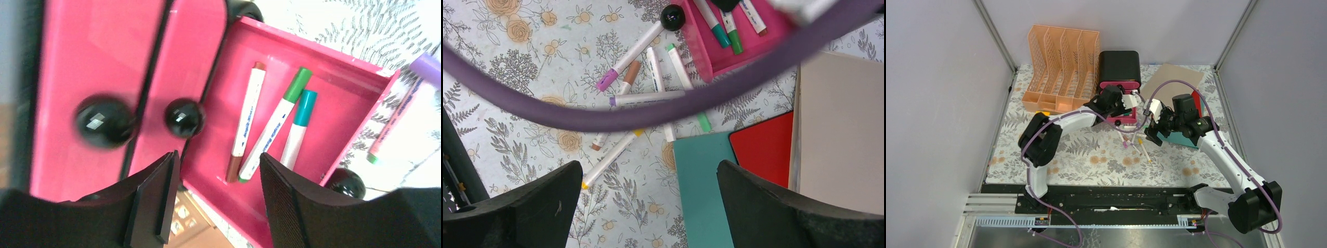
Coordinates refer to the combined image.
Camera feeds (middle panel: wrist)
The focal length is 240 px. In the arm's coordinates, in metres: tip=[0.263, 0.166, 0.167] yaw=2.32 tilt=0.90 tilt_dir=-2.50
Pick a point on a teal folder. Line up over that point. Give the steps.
Teal folder: pixel (701, 194)
Going straight down, the gripper lands at: (634, 152)
Offset right in the picture ≈ 0.088 m
Offset up in the picture ≈ -0.058 m
Picture right, in the arm's axes = (cos(yaw), sin(yaw)) = (cos(2.32), sin(2.32)) = (-0.681, 0.732)
Picture up, in the arm's axes = (-sin(yaw), cos(yaw)) = (-0.732, -0.681)
Move = offset right * picture right + offset up * picture up = 0.088 * (-0.681, 0.732) + (-0.058) * (-0.732, -0.681) = (-0.017, 0.104) m
Target = tip + move = (0.263, 0.166) + (-0.017, 0.104) = (0.246, 0.270) m
Distance to move = sqrt((-0.017)^2 + 0.104^2) = 0.105 m
Lined up already (within 0.02 m)? 0.105 >= 0.02, so no
